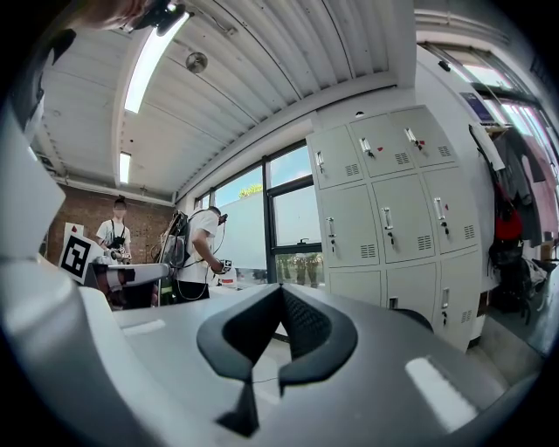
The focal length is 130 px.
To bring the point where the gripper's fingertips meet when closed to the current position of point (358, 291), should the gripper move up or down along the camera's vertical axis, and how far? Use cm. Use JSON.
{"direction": "down", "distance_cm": 31.0}

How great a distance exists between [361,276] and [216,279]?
8.135 feet

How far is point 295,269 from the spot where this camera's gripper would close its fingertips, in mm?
1630

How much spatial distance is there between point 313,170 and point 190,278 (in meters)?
1.11

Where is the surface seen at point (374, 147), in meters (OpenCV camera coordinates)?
(0.533, -0.420, 0.612)

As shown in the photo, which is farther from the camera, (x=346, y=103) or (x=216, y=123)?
(x=216, y=123)

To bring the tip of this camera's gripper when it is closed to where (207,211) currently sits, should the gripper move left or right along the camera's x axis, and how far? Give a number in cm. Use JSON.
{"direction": "left", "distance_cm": 57.1}

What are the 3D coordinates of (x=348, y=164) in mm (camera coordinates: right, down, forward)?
(389, -320, 683)

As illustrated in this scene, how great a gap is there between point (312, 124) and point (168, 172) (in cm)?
336.8

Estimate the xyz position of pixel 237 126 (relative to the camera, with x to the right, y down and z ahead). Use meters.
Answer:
(-0.705, -1.481, 1.769)

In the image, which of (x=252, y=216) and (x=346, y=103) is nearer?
(x=346, y=103)

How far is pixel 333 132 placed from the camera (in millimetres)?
754

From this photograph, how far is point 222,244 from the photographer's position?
2458mm

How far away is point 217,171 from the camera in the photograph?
95.24 inches

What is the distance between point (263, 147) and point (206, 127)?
38.96 inches

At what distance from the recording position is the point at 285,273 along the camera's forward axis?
1.68 m

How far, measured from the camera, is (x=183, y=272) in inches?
30.79

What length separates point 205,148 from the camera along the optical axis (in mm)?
2117

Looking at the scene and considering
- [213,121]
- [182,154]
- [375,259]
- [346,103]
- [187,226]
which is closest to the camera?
[375,259]

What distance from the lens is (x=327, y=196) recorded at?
0.73 meters

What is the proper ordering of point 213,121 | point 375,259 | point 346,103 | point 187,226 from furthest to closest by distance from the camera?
point 213,121, point 346,103, point 187,226, point 375,259

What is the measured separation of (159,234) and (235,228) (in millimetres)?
2928

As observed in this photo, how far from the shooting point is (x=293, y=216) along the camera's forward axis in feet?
5.60

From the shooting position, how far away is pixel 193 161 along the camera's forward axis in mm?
2379

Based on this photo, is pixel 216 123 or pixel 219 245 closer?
pixel 216 123

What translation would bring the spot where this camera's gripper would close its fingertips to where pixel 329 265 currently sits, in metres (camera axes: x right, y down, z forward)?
(0.265, 0.196, 0.560)

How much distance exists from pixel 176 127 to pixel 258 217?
202.1 centimetres
